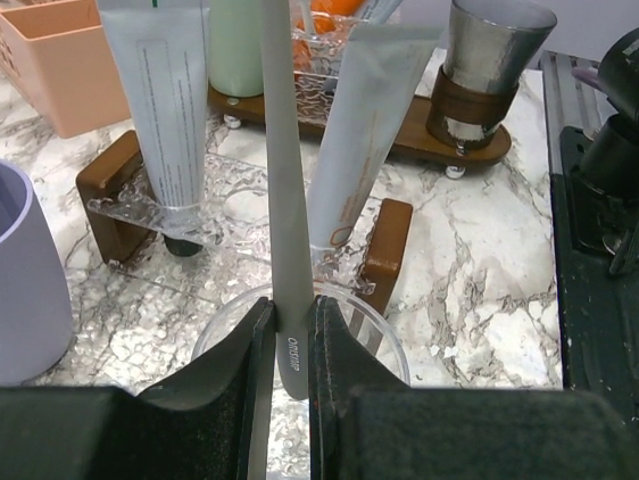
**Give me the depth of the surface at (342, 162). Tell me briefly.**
214 mm or so.

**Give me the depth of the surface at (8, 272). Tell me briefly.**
184 mm or so.

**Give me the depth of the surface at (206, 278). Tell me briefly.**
308 mm or so.

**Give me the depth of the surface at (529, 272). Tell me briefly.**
347 mm or so.

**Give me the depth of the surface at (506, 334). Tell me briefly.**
302 mm or so.

